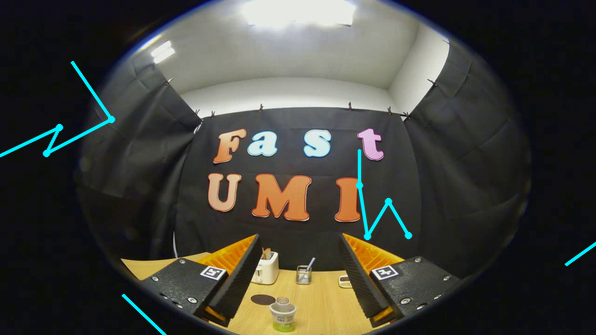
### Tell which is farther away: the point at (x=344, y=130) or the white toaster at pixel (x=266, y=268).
the point at (x=344, y=130)

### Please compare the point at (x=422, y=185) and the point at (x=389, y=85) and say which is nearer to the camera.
the point at (x=422, y=185)

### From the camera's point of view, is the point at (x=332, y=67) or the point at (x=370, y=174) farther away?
the point at (x=332, y=67)

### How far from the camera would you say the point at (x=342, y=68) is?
around 6.6 feet

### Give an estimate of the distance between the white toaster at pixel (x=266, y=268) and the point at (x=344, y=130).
around 3.7 feet

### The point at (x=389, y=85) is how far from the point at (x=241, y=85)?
around 9.6 feet

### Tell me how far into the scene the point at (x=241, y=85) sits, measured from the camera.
around 8.0 feet

